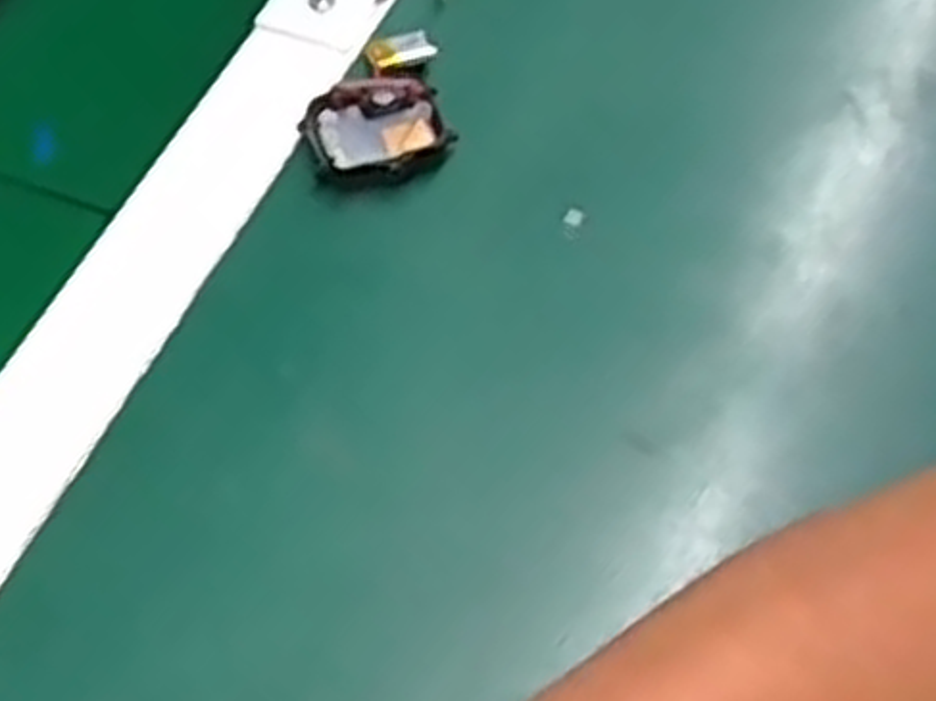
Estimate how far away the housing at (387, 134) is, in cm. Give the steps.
Edges: (300, 132), (455, 132)
Real size ~ 5.3 cm
Size in pixels = 455 - 300 = 155 px
Focal length ~ 1450 px
Depth = focal length * real size / size in pixels = 1450 * 5.3 / 155 = 49.6 cm
